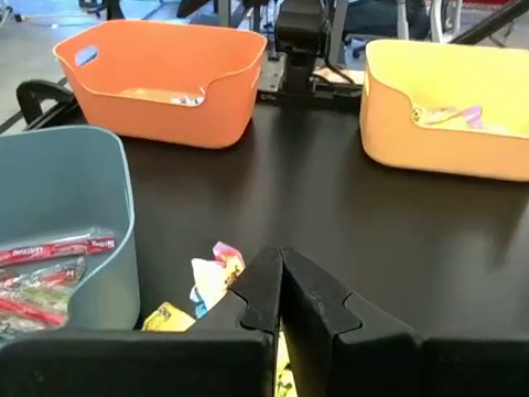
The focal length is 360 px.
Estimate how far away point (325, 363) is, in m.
0.062
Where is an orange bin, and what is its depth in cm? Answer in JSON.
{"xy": [162, 77], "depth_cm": 62.6}
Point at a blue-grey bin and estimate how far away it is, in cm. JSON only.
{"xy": [28, 186], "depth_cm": 34.3}
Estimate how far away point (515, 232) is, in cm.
40.7
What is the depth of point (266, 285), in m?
0.077
